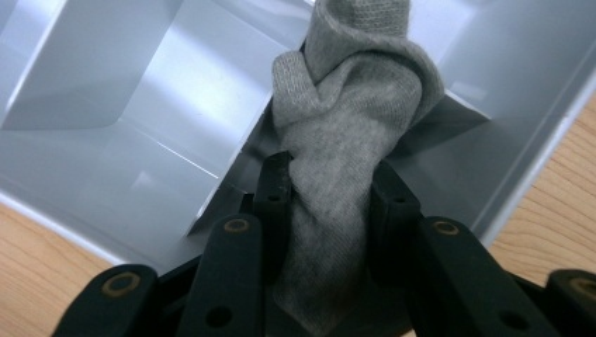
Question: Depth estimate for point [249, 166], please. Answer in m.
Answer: 0.141 meters

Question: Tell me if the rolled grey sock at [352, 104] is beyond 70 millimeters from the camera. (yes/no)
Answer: Yes

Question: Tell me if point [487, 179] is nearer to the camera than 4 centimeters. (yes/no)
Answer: No

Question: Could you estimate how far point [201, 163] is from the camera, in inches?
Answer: 5.6 inches

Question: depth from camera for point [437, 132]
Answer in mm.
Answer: 111 millimeters

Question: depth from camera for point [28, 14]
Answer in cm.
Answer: 13.4 centimeters

